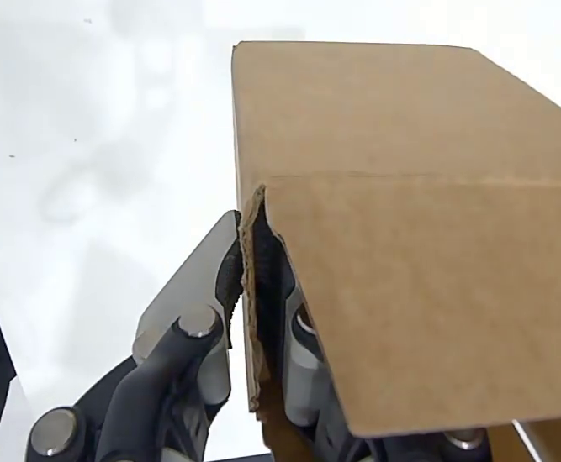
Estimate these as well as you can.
From where this photo was taken, how far away is the spot at (x=124, y=317)? No need to be exact. 0.41 metres
From where this photo was taken, how far away is the spot at (x=89, y=412)? No need to be exact. 0.08 metres
From where this photo was taken, how far away is the spot at (x=302, y=389)? No need to be exact. 0.09 metres
From where this photo was taken, how far away is the spot at (x=236, y=278)? No need to be exact. 0.11 metres
From where this photo was taken, how far away is the spot at (x=86, y=231)? No need to be exact. 0.37 metres
From where this photo was taken, how far away is the spot at (x=363, y=359)? No need to be exact. 0.07 metres
Please determine how far apart the spot at (x=124, y=317) and the spot at (x=302, y=389) are. No need to be exact. 0.37 metres
